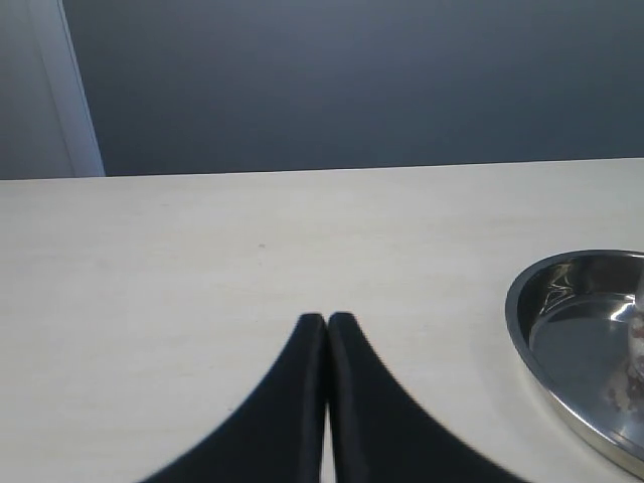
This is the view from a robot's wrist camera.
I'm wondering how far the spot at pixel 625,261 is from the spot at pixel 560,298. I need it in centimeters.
6.6 cm
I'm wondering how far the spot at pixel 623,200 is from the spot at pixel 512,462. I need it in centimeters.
43.5 cm
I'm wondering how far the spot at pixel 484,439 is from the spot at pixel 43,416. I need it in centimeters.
29.0 cm
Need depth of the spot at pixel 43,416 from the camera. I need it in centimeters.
33.5 cm
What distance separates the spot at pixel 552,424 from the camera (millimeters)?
329 mm
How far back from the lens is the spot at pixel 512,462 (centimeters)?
30.6 cm
